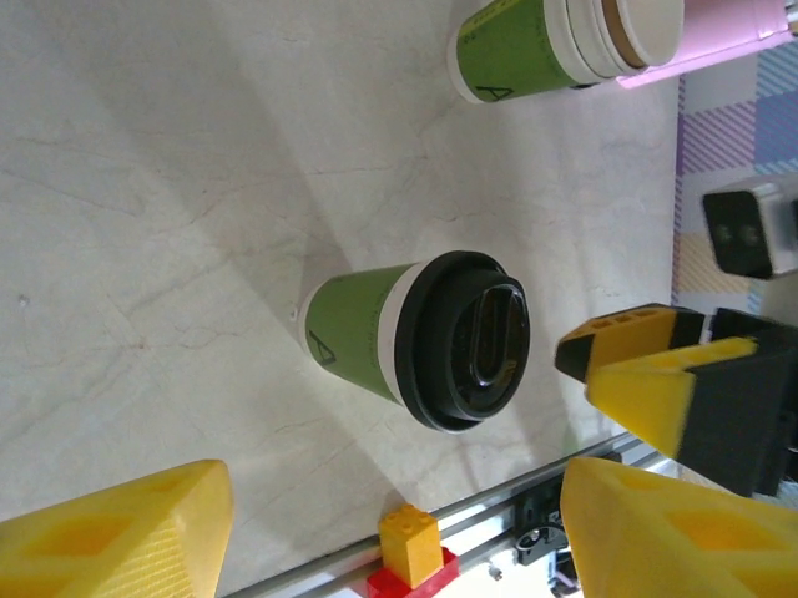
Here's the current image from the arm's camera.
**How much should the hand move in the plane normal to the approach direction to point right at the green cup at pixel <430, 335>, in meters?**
Right 0.017 meters / down 0.040 meters

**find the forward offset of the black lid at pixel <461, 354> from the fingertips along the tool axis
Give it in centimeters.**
12.5 centimeters

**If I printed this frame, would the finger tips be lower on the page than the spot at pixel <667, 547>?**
No

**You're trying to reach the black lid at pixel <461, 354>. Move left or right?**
Right

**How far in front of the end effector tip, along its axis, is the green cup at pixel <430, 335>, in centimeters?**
12.7 centimeters

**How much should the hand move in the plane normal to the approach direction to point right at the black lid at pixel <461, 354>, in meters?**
Right 0.032 meters / down 0.050 meters

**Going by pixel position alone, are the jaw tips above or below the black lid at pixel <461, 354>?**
Below

